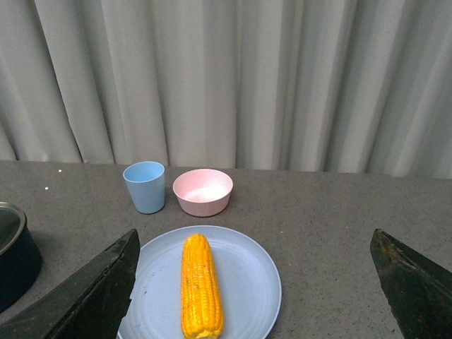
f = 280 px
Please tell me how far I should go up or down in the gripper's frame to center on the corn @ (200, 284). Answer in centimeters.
Move the gripper 23.0 cm down.
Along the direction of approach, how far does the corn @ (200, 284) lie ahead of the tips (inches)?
The corn @ (200, 284) is 6.3 in ahead.
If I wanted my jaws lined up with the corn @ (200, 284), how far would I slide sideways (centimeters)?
4.1 cm left, roughly.
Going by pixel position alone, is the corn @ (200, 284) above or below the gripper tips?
The corn @ (200, 284) appears below the gripper tips in the 2D image.
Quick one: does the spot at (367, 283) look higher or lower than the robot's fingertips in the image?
The spot at (367, 283) is lower in the image.
